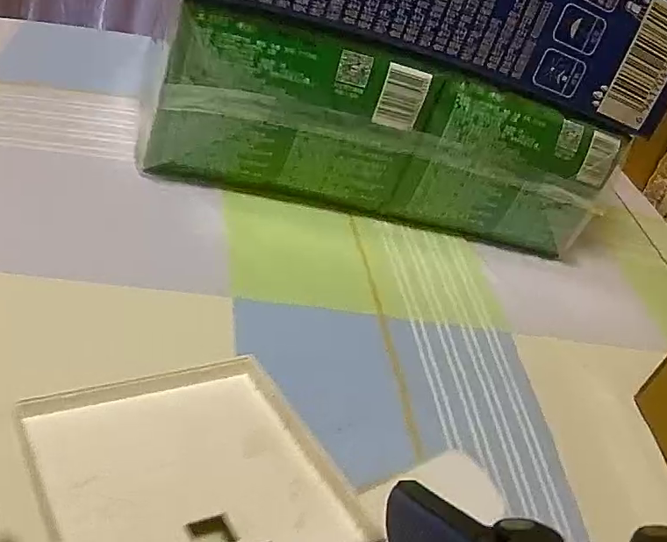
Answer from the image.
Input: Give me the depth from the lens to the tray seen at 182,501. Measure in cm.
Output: 17.9 centimeters.
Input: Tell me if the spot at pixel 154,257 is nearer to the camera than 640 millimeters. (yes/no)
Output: Yes.
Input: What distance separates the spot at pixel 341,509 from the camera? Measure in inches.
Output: 7.3 inches.
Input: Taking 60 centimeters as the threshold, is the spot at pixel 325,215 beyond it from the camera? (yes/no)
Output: No.
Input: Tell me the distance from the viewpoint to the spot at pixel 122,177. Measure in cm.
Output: 30.6 centimeters.
